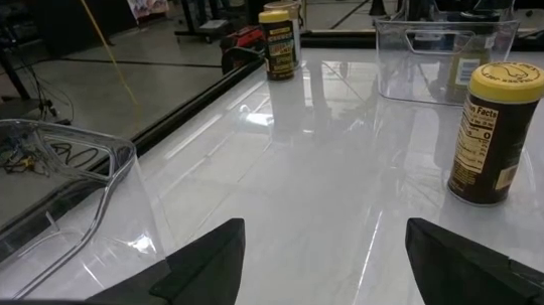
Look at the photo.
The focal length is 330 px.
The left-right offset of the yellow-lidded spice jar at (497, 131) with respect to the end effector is 14 cm right.
